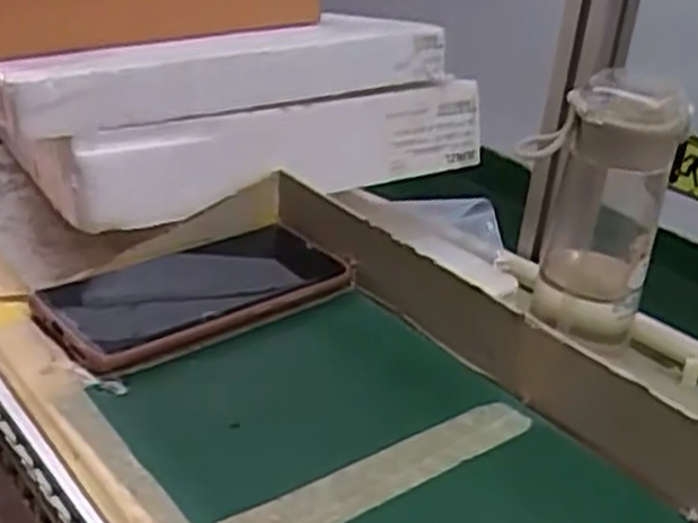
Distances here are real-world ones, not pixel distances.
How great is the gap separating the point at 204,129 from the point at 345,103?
100mm

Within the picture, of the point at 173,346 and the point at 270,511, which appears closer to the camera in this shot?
the point at 270,511

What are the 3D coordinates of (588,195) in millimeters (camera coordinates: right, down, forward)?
(166, -46, 605)

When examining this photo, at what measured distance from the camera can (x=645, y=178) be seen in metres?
0.561

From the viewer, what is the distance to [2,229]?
690mm

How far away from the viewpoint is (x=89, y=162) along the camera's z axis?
1.712 ft

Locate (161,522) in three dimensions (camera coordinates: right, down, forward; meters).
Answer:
(-0.072, 0.101, 0.335)

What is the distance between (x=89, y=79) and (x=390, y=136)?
19.6 cm

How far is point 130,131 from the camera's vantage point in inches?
20.58

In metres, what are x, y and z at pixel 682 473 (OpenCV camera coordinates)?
(0.139, 0.089, 0.364)

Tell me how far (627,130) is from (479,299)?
0.184 m

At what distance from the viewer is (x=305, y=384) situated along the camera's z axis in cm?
46.8

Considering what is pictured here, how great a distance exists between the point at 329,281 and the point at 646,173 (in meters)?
0.222

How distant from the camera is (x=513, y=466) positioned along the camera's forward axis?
0.385m

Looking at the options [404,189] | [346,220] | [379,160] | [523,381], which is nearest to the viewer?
[523,381]

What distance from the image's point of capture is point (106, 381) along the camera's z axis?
1.332 ft

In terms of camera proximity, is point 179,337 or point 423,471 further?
point 179,337

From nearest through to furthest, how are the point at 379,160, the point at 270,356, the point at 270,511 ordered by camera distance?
1. the point at 270,511
2. the point at 270,356
3. the point at 379,160

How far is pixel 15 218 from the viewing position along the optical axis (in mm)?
710

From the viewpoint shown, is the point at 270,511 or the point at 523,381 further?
the point at 523,381

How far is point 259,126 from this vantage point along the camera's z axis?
1.824 feet

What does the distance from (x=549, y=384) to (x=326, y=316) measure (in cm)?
13.3

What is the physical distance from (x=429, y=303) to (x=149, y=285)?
195mm
